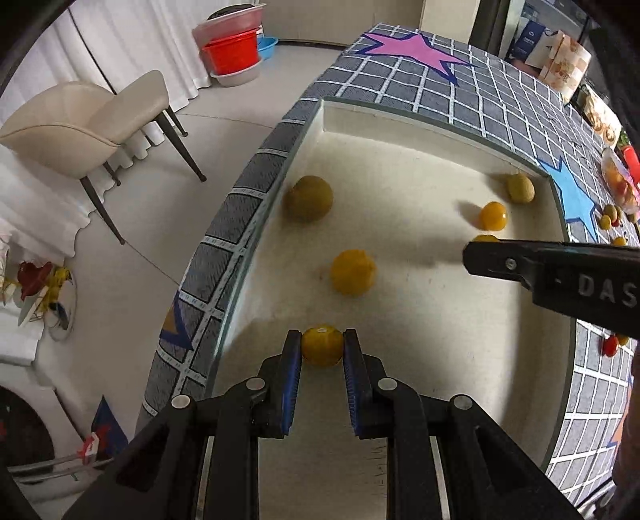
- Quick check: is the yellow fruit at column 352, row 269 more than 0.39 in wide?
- yes
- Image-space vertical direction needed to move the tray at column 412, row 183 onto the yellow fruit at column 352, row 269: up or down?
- down
